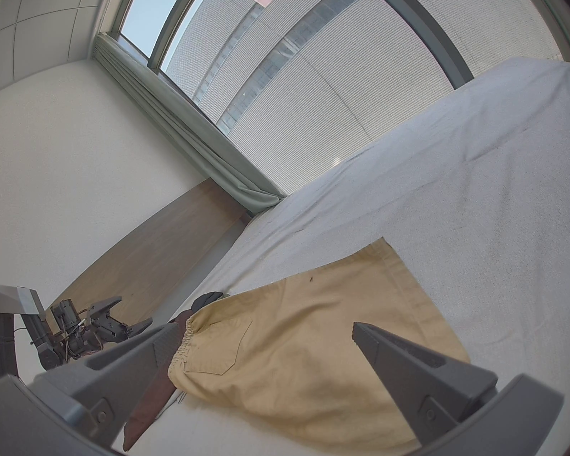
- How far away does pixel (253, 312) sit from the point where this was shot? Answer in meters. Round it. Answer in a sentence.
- Pixel (253, 312) appears at a camera distance of 0.33 m.
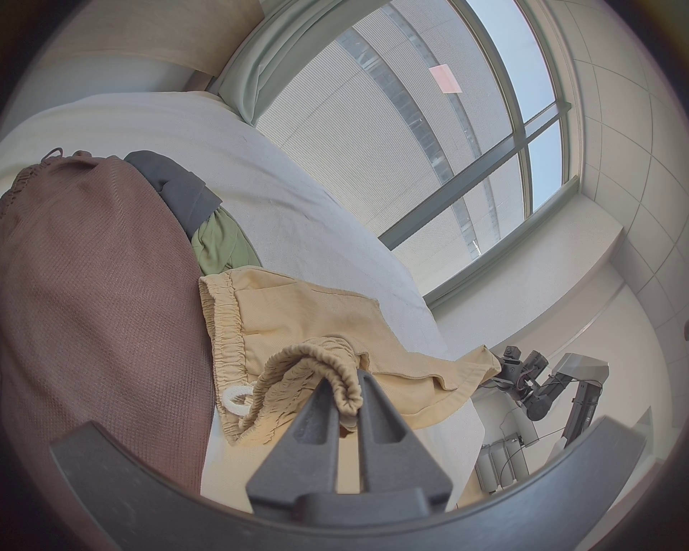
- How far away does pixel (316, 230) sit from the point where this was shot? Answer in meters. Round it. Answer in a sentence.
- Pixel (316, 230) appears at a camera distance of 0.54 m.
